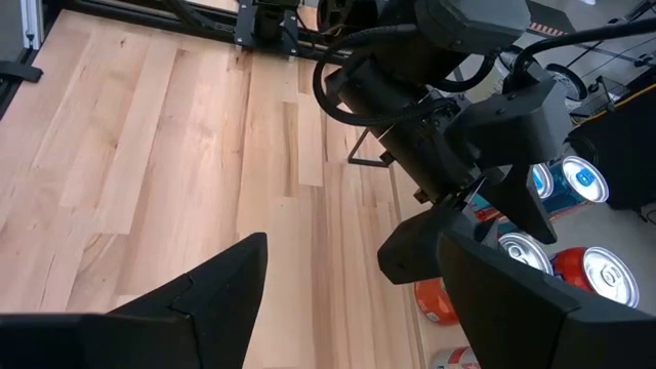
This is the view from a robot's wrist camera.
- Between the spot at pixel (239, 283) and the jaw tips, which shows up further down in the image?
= the spot at pixel (239, 283)
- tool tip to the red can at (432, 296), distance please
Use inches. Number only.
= 10.3
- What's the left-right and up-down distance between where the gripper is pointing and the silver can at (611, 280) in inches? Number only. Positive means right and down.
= 9.3, 4.7
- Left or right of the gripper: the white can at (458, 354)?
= right
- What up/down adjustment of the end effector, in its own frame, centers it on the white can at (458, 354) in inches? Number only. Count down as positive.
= 7.4
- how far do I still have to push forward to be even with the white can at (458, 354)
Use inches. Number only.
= 5.1
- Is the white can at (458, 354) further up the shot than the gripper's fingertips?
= no
